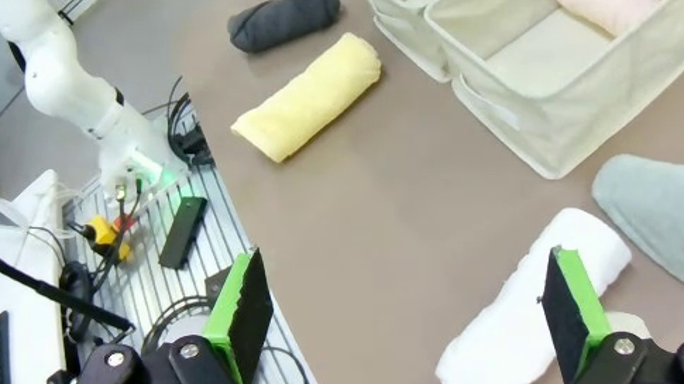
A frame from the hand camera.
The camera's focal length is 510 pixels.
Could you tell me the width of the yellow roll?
Approximately 79 mm.
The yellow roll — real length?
Probably 217 mm.
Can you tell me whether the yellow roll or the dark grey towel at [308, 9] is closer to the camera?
That's the yellow roll.
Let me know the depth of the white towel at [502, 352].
Depth: 414 mm.
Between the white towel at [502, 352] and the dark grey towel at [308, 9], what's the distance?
I get 645 mm.
